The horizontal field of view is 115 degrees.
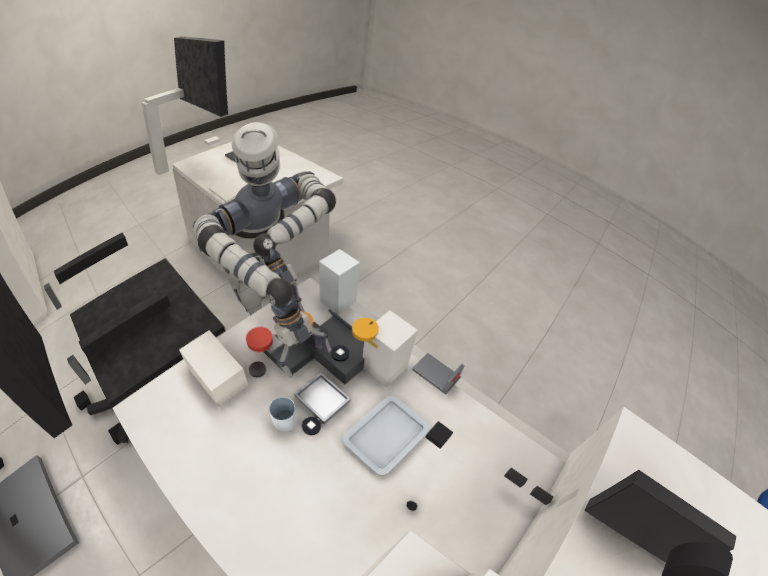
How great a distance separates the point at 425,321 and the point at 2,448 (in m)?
2.797

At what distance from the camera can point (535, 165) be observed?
14.659ft

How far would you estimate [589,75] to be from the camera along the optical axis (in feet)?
12.146

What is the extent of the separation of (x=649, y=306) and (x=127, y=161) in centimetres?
556.8

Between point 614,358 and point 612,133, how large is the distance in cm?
312.2

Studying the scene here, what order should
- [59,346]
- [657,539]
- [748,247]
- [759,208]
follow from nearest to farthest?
[657,539] < [59,346] < [759,208] < [748,247]

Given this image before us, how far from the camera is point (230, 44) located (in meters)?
3.870

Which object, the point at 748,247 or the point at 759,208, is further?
the point at 748,247

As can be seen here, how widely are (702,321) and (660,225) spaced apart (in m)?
1.705

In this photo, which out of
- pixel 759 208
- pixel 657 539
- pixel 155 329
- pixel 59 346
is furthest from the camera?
pixel 759 208

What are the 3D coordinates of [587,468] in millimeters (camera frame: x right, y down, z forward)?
(470, 416, 731)

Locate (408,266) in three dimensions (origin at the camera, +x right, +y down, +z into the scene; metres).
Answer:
(0.176, -0.155, 2.753)

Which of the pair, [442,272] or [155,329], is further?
[442,272]

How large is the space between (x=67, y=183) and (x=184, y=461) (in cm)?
403.4

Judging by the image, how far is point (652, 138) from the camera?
11.685 feet

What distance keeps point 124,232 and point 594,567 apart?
354.0cm

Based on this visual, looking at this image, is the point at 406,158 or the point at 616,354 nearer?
the point at 616,354

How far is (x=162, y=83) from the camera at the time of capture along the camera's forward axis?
3508 millimetres

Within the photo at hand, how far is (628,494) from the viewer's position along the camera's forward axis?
480mm

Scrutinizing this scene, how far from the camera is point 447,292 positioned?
2.603 m

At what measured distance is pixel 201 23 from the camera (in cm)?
339.9

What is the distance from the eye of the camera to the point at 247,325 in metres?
1.187

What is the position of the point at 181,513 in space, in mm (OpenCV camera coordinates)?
(-497, 554, 737)
